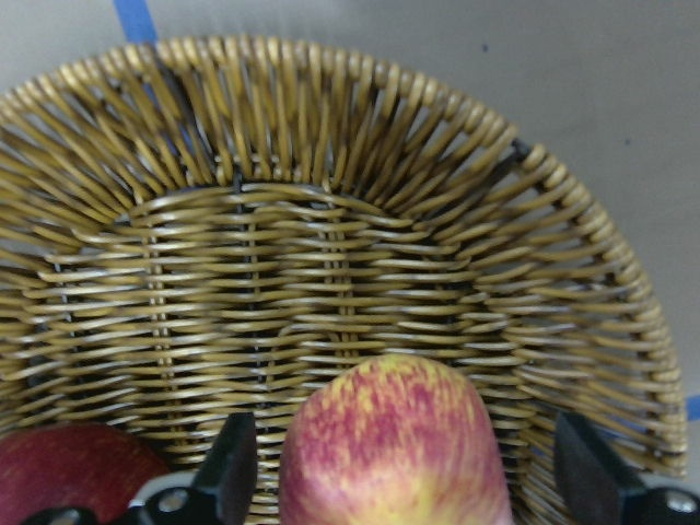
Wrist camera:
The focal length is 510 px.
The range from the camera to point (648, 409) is 14.6 centimetres.
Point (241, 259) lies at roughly 15.9 centimetres from the camera.
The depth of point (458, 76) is 15.5 centimetres.
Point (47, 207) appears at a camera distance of 14.7 centimetres.
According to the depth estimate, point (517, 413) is 16.9 centimetres from the camera.
